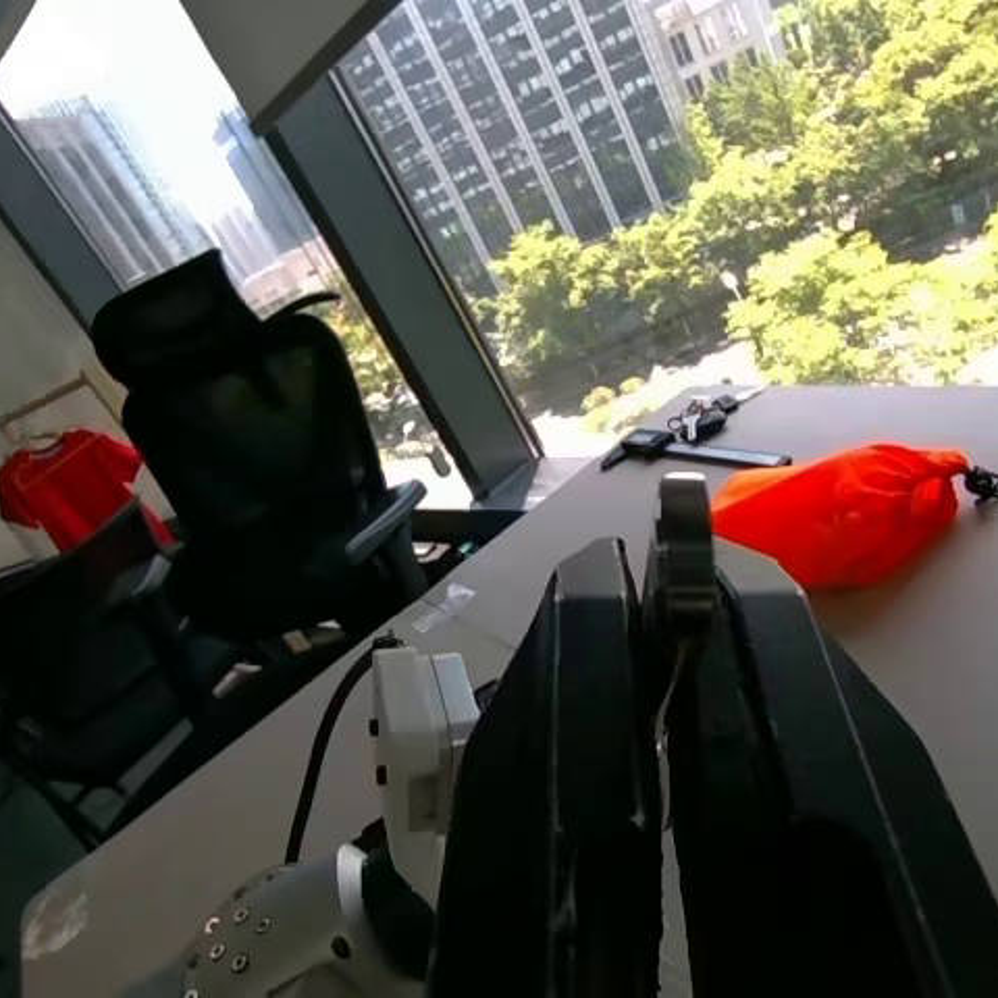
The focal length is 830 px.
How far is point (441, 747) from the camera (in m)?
0.261
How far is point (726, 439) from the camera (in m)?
0.786
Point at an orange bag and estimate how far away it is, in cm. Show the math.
Pixel: (857, 514)
Endpoints: (833, 455), (859, 585)
Apparent span = √((859 - 833)² + (585 - 455)²) = 133 px
Physical span ≈ 8.3 cm
Distance = focal length × physical span / apparent span = 830 × 8.3 / 133 = 51.8 cm
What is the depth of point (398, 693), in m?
0.275
